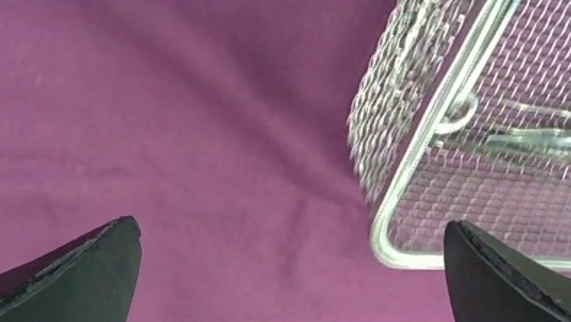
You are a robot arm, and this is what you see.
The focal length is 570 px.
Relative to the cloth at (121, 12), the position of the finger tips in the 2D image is lower.
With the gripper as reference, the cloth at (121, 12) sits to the left.
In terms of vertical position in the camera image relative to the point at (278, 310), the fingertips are further up.
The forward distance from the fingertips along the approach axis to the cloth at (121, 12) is 91 mm.
